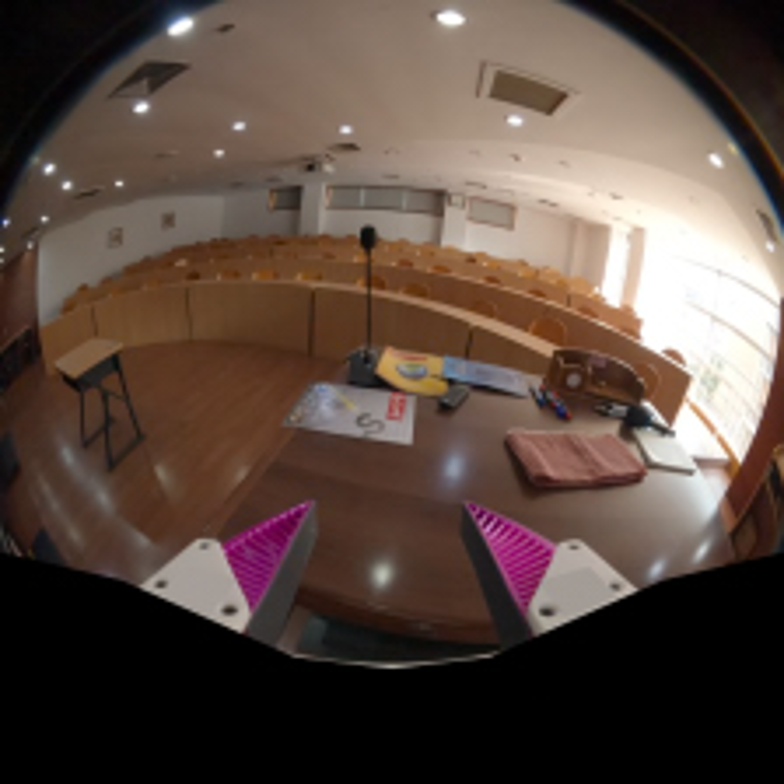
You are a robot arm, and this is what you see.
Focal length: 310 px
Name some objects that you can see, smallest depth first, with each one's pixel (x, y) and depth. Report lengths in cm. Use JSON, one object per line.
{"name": "pink folded towel", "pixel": [551, 460], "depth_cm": 58.9}
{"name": "black desktop microphone", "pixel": [362, 362], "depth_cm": 87.9}
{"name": "blue booklet", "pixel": [467, 372], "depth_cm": 96.5}
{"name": "wooden chair", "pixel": [645, 372], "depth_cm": 186.3}
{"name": "wooden chair", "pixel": [547, 327], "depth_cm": 269.1}

